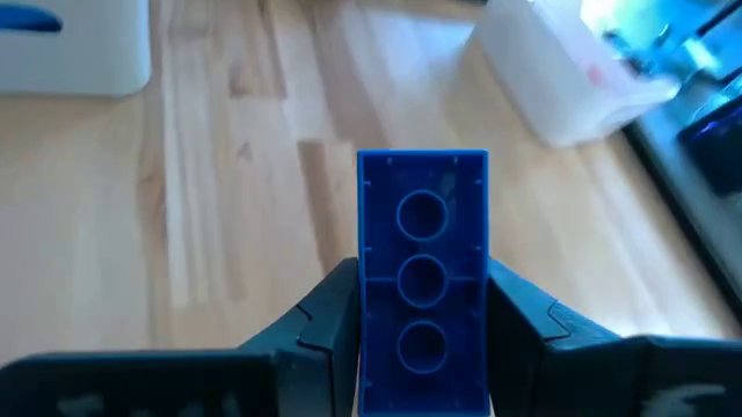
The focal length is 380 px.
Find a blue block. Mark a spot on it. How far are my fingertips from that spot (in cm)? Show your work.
Where the fingertips would meet: at (415, 273), depth ≈ 10.9 cm
Blue block: at (423, 250), depth ≈ 8.8 cm
Ahead = object depth − fingertip depth = 8.8 − 10.9 = -2.1 cm
Right of the fingertips ≈ 0.0 cm
Down from the fingertips ≈ -0.9 cm
Straight-line distance = √(ahead² + right² + down²) = √((-2.1)² + 0.0² + (-0.9)²) = 2.3 cm
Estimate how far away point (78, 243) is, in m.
0.199
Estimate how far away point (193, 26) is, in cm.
29.5
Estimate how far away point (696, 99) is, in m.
2.842
